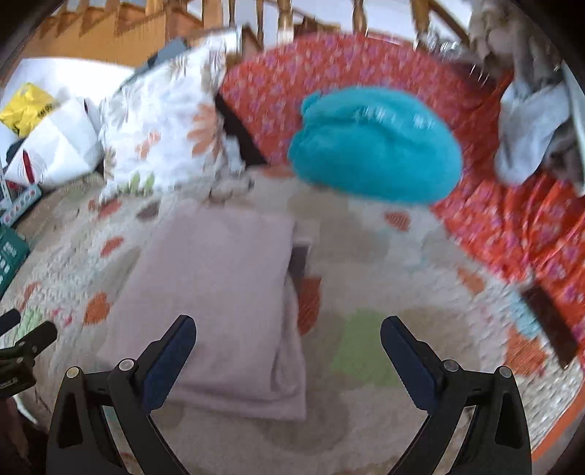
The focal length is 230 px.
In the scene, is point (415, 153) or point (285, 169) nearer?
point (415, 153)

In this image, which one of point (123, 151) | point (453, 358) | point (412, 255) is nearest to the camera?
point (453, 358)

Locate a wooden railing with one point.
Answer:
(285, 23)

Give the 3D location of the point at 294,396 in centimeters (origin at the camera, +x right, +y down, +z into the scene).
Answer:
(0.4, 11.5, 15.1)

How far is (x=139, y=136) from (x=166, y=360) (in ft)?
2.02

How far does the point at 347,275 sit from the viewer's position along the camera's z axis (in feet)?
0.92

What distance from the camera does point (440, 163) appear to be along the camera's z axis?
33.8 centimetres

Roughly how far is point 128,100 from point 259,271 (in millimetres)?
645

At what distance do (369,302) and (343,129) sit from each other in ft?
1.03

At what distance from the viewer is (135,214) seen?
1.388ft

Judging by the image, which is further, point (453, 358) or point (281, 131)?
point (281, 131)

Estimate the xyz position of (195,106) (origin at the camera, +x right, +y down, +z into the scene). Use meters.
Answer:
(-0.224, -0.348, 0.424)

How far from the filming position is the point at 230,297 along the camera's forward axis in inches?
8.10

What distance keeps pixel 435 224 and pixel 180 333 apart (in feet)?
1.44

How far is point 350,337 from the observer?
0.695 ft

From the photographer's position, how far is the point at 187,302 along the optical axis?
0.20 metres

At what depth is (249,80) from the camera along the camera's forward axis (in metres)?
0.45

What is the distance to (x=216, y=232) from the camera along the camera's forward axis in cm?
28.0
